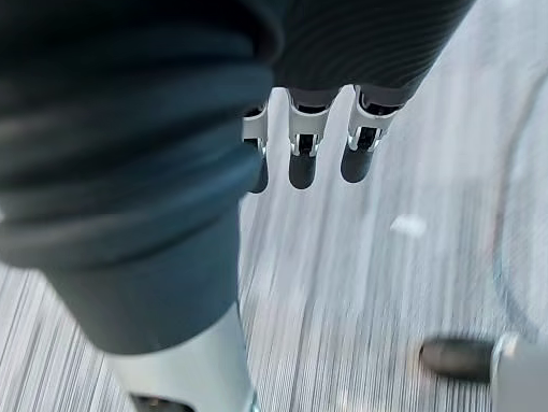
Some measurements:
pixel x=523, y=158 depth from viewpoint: 20 inches
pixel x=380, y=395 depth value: 20 inches
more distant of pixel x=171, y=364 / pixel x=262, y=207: pixel x=262, y=207
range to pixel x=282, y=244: 24 inches
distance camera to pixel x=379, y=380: 20 inches
